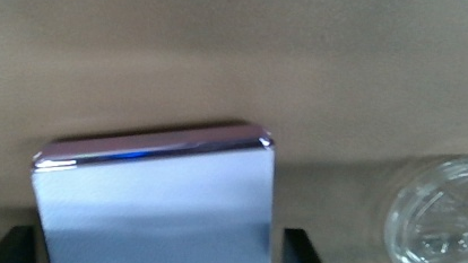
Where is the phone at 156,218 vertically relative to where my hand is pointing, in the wrist camera image, in centimetres?
Up by 1.7 centimetres
What's the horizontal offset of the phone at 156,218 from the tool tip in this view, in centimetres?
Left by 0.1 centimetres
